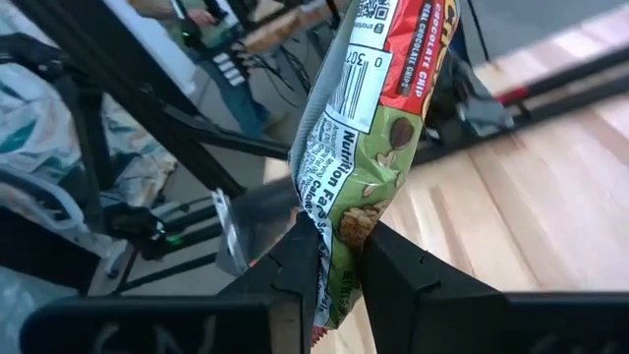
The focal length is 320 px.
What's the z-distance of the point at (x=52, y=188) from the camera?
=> 1711 mm.
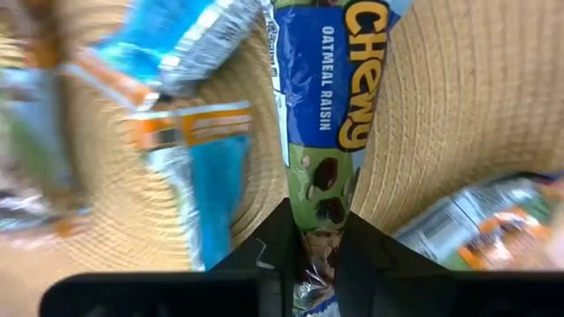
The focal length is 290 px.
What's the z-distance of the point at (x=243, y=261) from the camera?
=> 61 mm.
